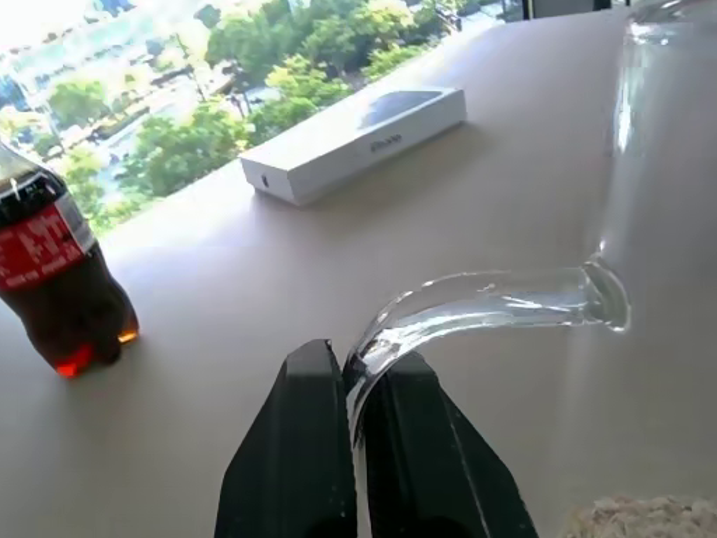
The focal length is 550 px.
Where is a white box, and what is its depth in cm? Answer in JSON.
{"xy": [357, 143], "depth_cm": 41.8}
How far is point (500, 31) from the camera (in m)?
0.685
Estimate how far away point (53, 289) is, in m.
0.273
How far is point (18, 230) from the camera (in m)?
0.258
